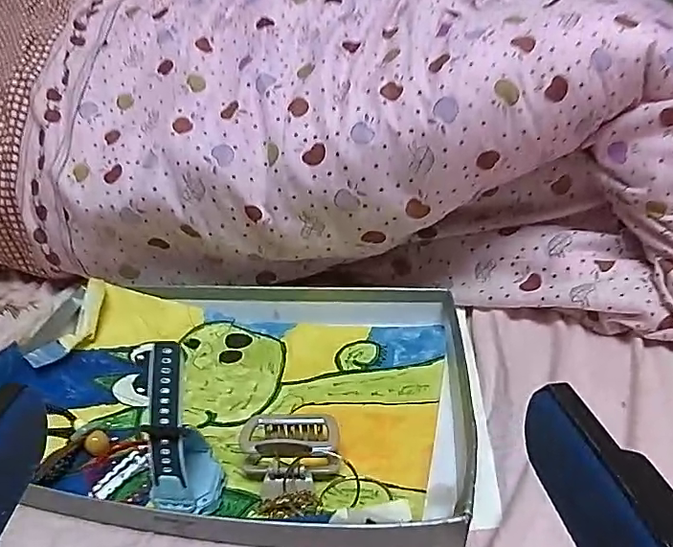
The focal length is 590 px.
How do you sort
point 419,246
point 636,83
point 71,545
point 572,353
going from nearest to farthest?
point 71,545
point 636,83
point 572,353
point 419,246

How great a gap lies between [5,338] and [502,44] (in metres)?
0.519

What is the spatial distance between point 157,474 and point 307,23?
414 mm

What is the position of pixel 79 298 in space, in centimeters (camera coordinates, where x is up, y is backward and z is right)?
(-2.7, -51.5, -23.9)

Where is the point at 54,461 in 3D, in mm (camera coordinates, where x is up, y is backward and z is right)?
(-136, -365, -194)

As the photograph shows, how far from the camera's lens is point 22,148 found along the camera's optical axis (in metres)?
0.523

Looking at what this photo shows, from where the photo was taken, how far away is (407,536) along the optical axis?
290 mm

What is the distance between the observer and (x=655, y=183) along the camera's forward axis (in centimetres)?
40.8

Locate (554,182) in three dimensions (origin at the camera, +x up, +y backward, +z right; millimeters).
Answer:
(78, -501, 198)

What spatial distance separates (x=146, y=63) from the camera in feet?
1.770

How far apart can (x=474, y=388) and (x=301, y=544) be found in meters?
0.169

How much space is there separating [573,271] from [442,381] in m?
0.151

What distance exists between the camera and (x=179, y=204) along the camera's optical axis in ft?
1.591

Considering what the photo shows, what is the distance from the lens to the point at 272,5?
54.4cm

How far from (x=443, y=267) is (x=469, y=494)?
0.276 m

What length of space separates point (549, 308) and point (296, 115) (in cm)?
27.4

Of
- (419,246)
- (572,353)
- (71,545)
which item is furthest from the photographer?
(419,246)

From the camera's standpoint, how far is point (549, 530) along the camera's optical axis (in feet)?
0.965

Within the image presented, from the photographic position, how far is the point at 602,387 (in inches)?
15.64

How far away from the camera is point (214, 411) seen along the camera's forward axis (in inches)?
16.58

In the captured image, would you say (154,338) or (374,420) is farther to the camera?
(154,338)

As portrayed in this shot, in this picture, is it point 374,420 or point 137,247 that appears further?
point 137,247

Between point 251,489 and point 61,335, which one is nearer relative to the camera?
point 251,489
